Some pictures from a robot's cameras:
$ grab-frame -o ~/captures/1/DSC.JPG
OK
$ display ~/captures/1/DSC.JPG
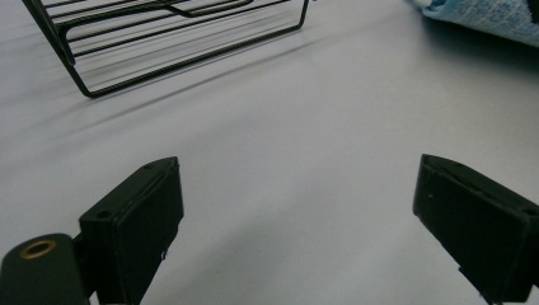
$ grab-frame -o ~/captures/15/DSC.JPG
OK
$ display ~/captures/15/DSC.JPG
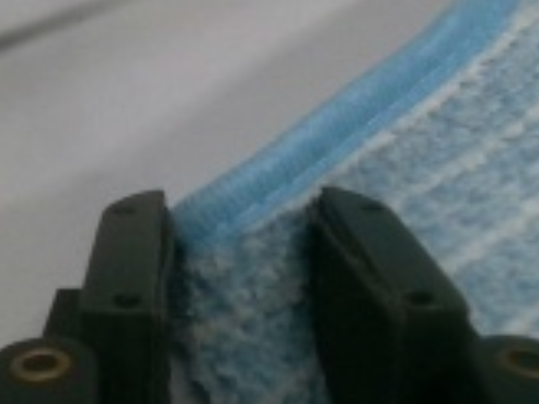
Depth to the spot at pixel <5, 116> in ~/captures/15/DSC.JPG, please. 4.8 inches.
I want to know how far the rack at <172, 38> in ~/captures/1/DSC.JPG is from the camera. 9.7 inches.
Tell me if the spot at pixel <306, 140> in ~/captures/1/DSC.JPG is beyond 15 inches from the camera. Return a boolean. False
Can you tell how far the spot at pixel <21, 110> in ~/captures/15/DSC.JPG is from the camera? 4.8 inches.
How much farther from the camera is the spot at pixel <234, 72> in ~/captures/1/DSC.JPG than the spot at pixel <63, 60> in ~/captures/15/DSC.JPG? 3.7 inches.
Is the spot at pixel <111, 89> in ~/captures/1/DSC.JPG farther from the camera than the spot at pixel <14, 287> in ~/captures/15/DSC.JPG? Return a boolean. True
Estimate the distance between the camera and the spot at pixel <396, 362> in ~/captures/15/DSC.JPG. 2.9 inches.
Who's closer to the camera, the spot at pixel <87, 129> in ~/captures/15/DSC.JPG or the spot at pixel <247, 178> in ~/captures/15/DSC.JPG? The spot at pixel <247, 178> in ~/captures/15/DSC.JPG.
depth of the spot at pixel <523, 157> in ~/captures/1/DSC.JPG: 7.5 inches.
